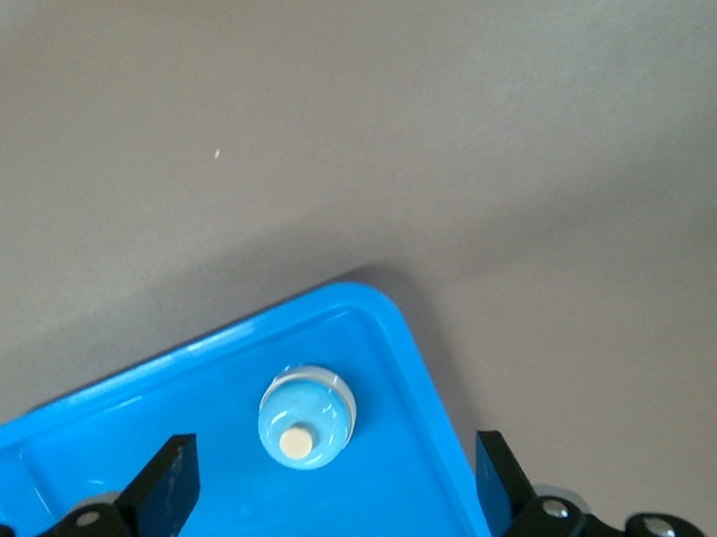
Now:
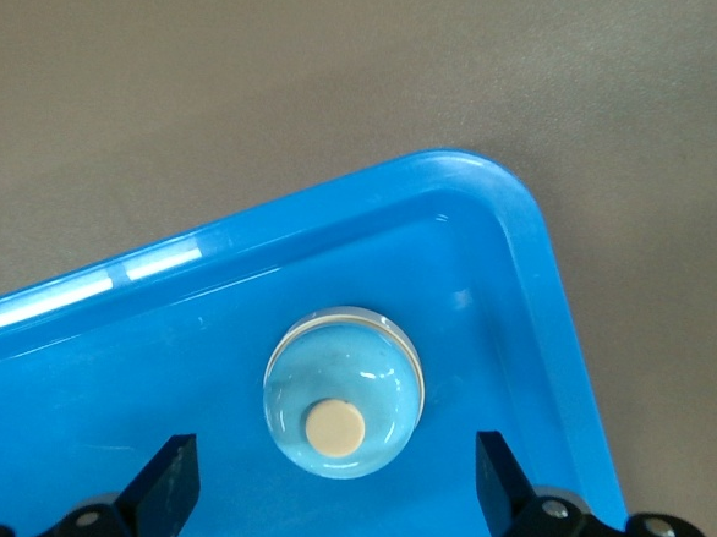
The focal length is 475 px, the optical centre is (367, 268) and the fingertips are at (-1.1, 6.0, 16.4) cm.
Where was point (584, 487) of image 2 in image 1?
[451, 473]
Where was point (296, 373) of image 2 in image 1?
[275, 410]
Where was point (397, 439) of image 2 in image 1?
[335, 445]
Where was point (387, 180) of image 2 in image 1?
[315, 300]
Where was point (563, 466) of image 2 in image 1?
[438, 460]
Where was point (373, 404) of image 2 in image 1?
[318, 426]
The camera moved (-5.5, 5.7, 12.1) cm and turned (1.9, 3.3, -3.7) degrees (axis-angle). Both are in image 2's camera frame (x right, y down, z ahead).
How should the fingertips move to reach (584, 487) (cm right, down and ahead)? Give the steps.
In image 1: (451, 473)
Lens distortion: small
With the camera's turn undone = (451, 473) rotated by (-1.9, -3.3, 3.7) degrees = (410, 494)
Parallax in x = 410 - 584 = -174 px
Pixels from centre = 410 - 367 = 43 px
Depth = (focal length * move right - pixels from centre * move ahead) / parallax = (475 * (-5.5) - 43 * 12.1) / (-174) = (-2612.5 - 520.3) / (-174) = -3132.8 / (-174) = 18.0 cm
Right of the camera = (x - centre x) * depth / focal length = (584 - 367) * 18.0 / 475 = 8.2 cm
Down from the camera = (y - centre y) * depth / focal length = (487 - 268) * 18.0 / 475 = 8.3 cm
Offset = (right, down, depth) - fingertips = (8.2, 8.3, 18.0) - (-1.1, 6.0, 16.4) = (9.3, 2.3, 1.6) cm
Between the fingers? no
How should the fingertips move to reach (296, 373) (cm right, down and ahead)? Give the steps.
In image 1: (275, 410)
Lens distortion: small
With the camera's turn undone = (275, 410) rotated by (-1.9, -3.3, 3.7) degrees = (235, 422)
Parallax in x = 235 - 296 = -61 px
Pixels from centre = 235 - 367 = -132 px
Depth = (focal length * move right - pixels from centre * move ahead) / parallax = (475 * (-5.5) - (-132) * 12.1) / (-61) = (-2612.5 - (-1597.2)) / (-61) = -1015.3 / (-61) = 16.6 cm
Right of the camera = (x - centre x) * depth / focal length = (296 - 367) * 16.6 / 475 = -2.5 cm
Down from the camera = (y - centre y) * depth / focal length = (373 - 268) * 16.6 / 475 = 3.7 cm
Offset = (right, down, depth) - fingertips = (-2.5, 3.7, 16.6) - (-1.1, 6.0, 16.4) = (-1.4, -2.3, 0.2) cm
Between the fingers? no
